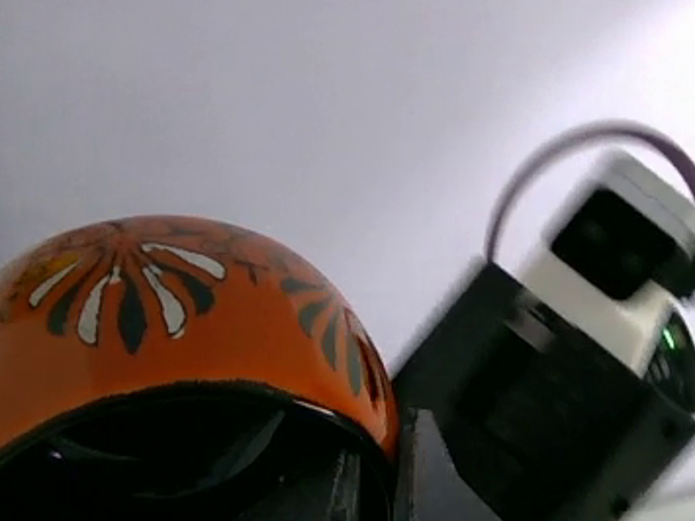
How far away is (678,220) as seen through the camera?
0.26 m

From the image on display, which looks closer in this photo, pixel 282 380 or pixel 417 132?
pixel 282 380

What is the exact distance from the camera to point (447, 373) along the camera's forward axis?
0.838ft

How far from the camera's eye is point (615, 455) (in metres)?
0.24

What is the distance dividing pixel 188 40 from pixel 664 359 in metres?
0.52

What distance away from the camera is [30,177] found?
0.71 metres

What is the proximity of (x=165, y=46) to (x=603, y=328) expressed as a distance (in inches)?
20.86

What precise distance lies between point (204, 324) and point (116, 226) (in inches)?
1.29

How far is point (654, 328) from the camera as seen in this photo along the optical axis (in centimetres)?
28.8

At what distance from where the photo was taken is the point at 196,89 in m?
0.71

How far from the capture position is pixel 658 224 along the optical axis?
256 millimetres

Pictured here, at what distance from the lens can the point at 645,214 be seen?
0.26 meters

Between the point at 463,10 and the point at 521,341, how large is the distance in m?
0.52

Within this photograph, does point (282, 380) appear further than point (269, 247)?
No

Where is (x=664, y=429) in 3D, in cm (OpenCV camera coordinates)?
(10.8, 5.8, 24.9)

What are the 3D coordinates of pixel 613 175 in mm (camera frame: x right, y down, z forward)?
(93, -30, 263)

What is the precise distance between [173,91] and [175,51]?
0.03 m

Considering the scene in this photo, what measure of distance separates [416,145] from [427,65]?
0.07m

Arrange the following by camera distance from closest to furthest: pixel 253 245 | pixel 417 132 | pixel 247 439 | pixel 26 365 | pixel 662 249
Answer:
pixel 26 365 → pixel 253 245 → pixel 247 439 → pixel 662 249 → pixel 417 132

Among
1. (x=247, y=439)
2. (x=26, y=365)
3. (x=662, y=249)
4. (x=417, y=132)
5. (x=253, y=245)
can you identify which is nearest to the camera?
(x=26, y=365)

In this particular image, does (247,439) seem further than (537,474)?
No

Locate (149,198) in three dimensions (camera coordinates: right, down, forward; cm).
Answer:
(-18.0, -5.5, 73.1)

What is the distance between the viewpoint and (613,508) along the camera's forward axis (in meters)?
0.24
